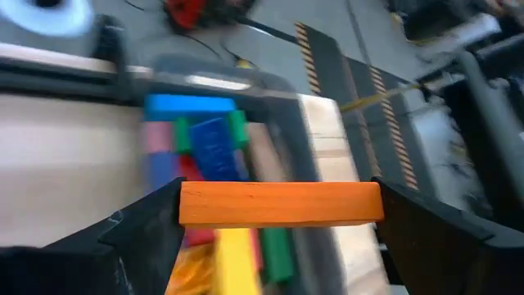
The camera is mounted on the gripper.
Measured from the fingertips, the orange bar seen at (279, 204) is 0.02 metres away.
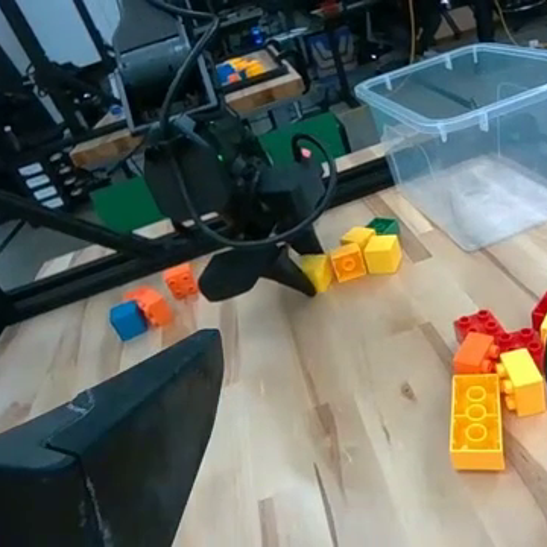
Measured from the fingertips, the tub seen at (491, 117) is 0.37 metres away.
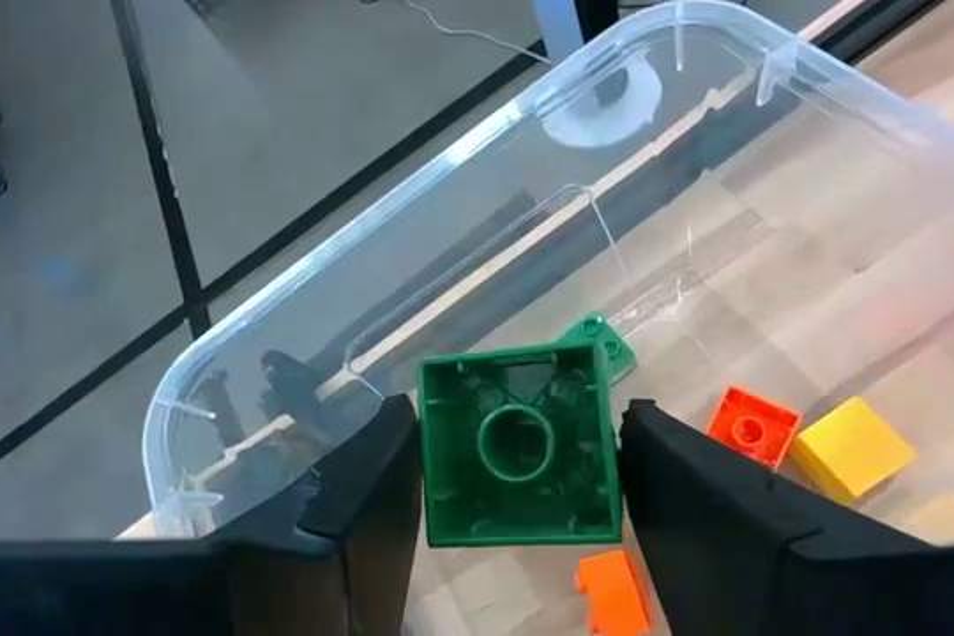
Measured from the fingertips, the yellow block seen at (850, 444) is 0.18 metres away.
